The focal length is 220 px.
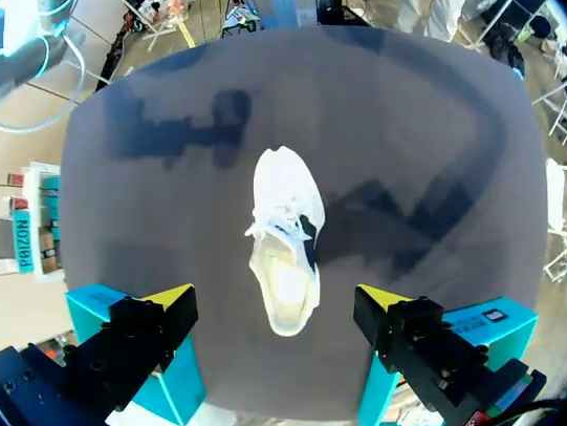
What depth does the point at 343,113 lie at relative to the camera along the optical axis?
36.9 centimetres

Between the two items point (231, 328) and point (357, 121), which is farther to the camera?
point (231, 328)

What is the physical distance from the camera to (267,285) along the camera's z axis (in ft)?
1.00

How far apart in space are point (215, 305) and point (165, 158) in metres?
0.33

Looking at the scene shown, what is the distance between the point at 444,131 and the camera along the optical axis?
0.34 meters

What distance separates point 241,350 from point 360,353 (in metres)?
0.25

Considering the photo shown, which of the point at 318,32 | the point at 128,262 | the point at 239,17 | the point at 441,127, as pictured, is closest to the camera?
the point at 441,127

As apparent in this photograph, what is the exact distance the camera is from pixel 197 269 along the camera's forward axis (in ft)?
1.37

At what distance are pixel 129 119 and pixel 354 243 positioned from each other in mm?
617

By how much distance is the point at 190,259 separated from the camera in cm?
42.1

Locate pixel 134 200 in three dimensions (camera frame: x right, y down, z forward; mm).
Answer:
(-355, -26, 443)

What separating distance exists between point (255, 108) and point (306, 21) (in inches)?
23.37

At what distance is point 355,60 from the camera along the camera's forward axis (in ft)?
1.18

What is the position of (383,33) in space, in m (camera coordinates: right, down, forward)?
(0.236, -0.411, 0.346)

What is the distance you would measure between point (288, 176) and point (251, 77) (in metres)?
0.25

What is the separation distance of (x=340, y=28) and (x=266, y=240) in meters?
0.48

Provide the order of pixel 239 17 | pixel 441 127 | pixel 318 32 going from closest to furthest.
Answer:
1. pixel 441 127
2. pixel 318 32
3. pixel 239 17

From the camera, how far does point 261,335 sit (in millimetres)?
401

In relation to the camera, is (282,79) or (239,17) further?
(239,17)

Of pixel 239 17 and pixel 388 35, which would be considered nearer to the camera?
pixel 388 35

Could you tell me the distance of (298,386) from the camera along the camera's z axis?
390 millimetres

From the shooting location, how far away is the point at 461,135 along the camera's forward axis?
1.081 ft

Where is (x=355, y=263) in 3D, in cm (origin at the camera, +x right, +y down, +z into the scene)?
(12.8, 9.0, 37.1)
